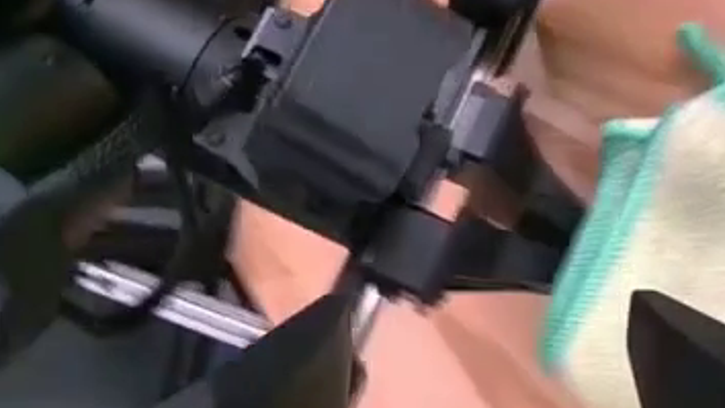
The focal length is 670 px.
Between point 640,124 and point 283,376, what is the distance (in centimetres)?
14.2

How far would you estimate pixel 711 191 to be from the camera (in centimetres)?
17.0

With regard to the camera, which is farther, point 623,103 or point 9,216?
point 623,103

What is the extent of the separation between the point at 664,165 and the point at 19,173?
0.517 ft

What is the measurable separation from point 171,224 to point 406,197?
16.13 inches

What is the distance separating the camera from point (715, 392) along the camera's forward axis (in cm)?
7.5

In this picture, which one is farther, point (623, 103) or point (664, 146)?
point (623, 103)

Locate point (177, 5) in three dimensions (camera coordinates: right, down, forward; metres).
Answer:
(-0.050, -0.054, 0.187)

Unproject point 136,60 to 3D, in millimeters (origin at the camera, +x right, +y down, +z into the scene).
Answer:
(-59, -38, 182)

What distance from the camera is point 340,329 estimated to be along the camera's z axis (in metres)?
0.092

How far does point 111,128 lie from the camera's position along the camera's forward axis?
7.13 inches

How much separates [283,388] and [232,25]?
0.454ft

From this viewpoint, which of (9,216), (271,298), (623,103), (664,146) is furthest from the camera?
(271,298)

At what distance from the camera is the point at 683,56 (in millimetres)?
201

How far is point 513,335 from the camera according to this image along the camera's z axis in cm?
26.6

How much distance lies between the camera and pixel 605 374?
17.3cm

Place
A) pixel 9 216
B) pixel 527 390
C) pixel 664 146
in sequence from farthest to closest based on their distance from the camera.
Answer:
1. pixel 527 390
2. pixel 664 146
3. pixel 9 216

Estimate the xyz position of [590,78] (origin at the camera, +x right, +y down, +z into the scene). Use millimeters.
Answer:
(83, -45, 233)

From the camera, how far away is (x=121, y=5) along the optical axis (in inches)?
7.10

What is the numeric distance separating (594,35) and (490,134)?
91 millimetres

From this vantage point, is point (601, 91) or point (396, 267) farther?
point (601, 91)

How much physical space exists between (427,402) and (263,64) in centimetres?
19.5

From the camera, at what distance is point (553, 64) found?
0.818 ft
